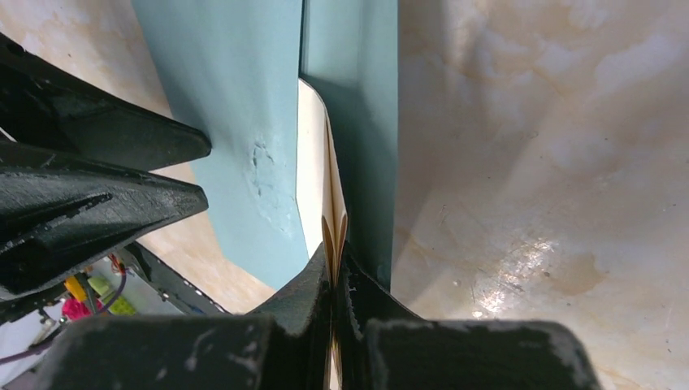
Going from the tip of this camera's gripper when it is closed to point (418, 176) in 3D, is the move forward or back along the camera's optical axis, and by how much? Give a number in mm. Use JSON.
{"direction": "back", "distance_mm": 31}

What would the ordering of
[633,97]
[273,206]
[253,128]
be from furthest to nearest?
[273,206] → [253,128] → [633,97]

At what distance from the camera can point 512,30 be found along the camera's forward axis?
78 millimetres

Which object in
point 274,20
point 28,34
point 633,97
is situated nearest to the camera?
point 633,97

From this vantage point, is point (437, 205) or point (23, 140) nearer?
point (437, 205)

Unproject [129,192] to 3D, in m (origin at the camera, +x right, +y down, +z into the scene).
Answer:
(-0.083, -0.002, 0.134)

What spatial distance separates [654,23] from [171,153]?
0.595 feet

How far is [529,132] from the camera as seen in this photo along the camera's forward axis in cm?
8.9

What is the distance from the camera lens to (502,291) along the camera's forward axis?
128 millimetres

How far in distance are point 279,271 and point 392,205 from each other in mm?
128

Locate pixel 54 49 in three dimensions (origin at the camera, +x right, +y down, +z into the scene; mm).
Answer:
(-184, -93, 220)

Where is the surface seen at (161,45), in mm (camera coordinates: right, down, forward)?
(-81, -67, 154)

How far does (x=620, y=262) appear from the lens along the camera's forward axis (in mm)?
97

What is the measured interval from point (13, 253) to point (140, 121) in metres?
0.071

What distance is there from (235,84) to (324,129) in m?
0.045

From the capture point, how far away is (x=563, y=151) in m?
0.087

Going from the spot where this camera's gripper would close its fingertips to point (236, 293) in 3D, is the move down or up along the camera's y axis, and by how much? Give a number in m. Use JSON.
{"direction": "down", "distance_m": 0.065}

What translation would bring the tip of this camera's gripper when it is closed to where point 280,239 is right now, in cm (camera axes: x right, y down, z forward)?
(-3.2, 0.3, 4.9)

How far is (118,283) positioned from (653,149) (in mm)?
825

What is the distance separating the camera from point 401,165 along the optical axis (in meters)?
0.119

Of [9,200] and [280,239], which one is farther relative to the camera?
[280,239]

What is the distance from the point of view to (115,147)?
164 millimetres

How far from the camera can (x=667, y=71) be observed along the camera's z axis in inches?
2.68

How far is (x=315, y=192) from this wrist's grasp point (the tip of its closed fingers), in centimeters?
2.4

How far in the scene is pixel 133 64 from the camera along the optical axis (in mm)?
177

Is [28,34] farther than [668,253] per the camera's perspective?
Yes

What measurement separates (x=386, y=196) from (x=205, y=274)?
0.864ft
